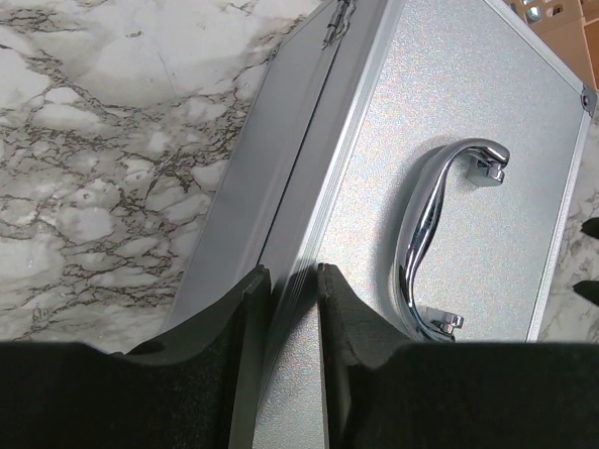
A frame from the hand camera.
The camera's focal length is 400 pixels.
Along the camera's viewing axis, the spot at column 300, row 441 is 14 centimeters out.
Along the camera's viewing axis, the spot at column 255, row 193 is 21 centimeters out.
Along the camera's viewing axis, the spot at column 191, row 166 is 28 centimeters out.
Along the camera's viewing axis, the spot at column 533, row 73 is 20 centimeters out.
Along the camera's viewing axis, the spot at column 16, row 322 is 24 centimeters out.
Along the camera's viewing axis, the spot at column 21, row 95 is 24 centimeters out.
